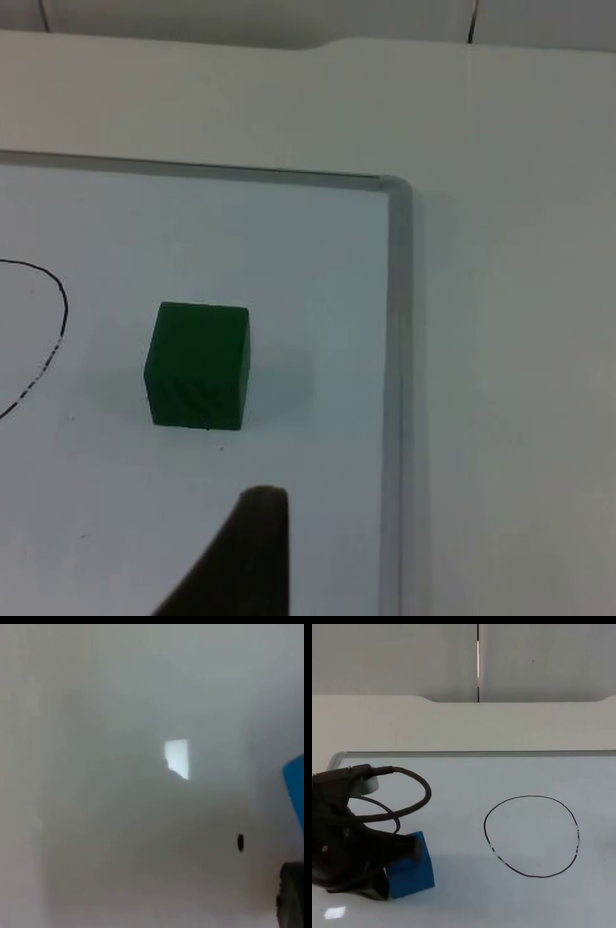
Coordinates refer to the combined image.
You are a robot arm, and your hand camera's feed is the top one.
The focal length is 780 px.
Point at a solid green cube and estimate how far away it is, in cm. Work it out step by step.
Location: (199, 365)
Opposite edges: (192, 428), (201, 304)
Size in pixels = sqrt((201 - 192)^2 + (428 - 304)^2) = 124 px
True size: about 6.9 cm
Distance from the camera = focal length * true size / size in pixels = 780 * 6.9 / 124 = 43.4 cm
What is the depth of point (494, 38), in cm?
73.4
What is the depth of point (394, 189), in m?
0.573
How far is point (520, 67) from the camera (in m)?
0.691
